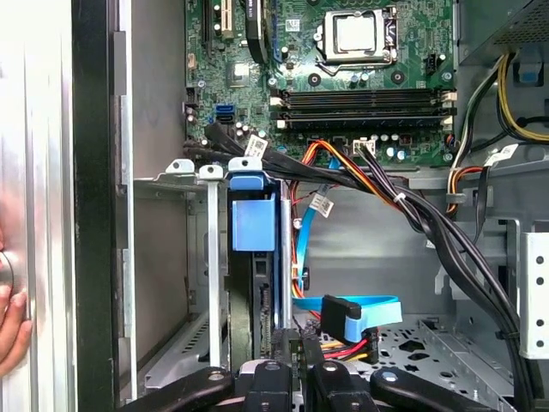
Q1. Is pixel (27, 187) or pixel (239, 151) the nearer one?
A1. pixel (239, 151)

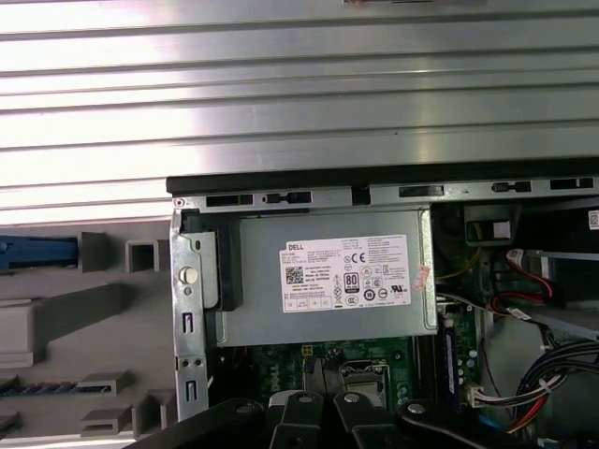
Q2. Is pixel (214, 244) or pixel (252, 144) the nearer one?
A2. pixel (214, 244)

